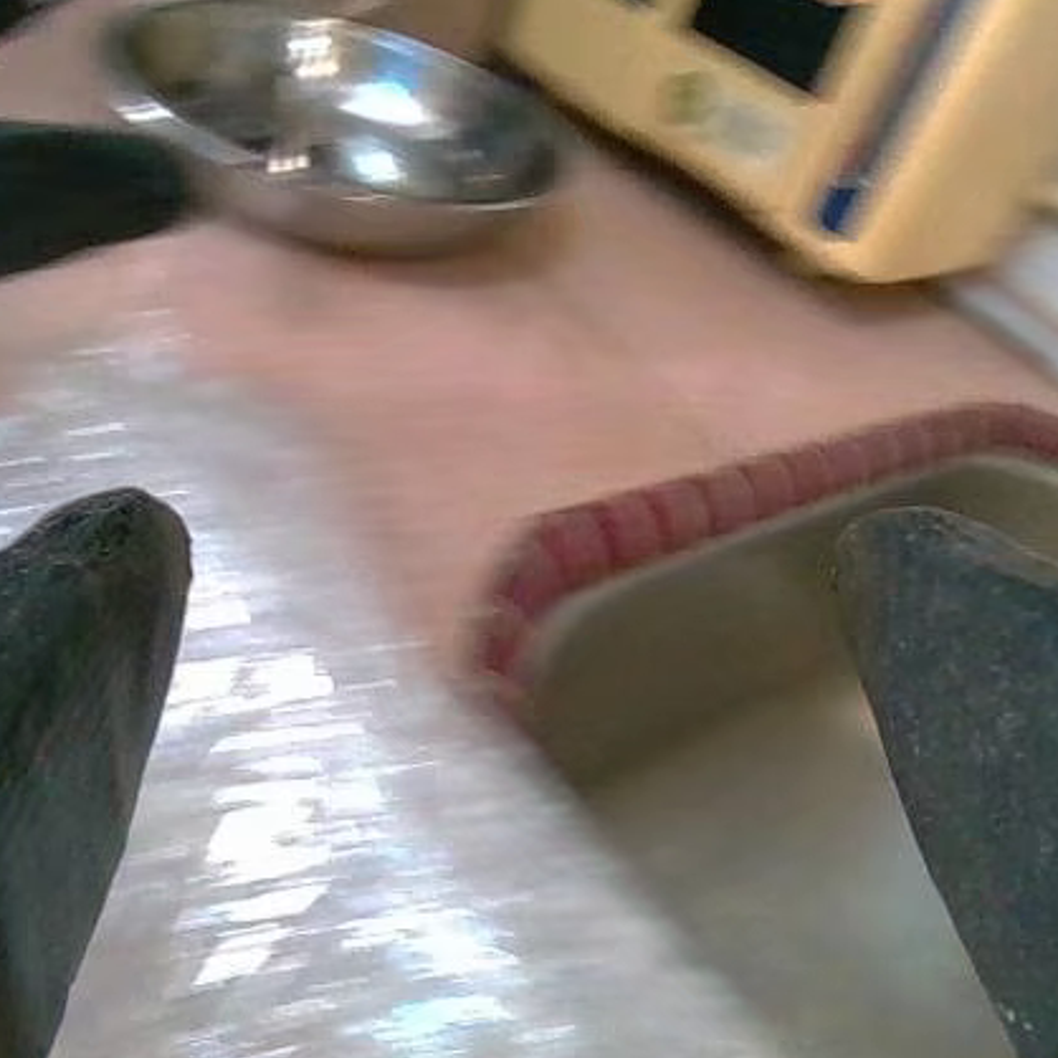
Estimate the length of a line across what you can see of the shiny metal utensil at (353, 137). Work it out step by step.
Real size ≈ 15.0 cm
Edges: (112, 77), (554, 188)
Apparent size = √((554 - 112)² + (188 - 77)²) = 456 px
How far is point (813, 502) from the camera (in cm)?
29.8
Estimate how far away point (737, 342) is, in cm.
34.6
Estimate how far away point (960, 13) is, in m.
0.310
